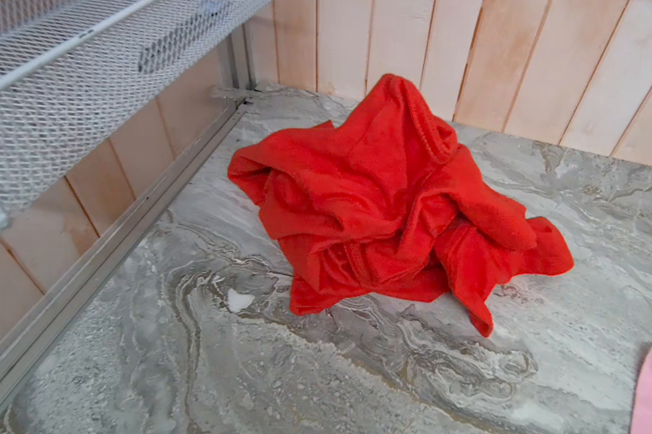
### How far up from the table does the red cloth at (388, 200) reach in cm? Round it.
13

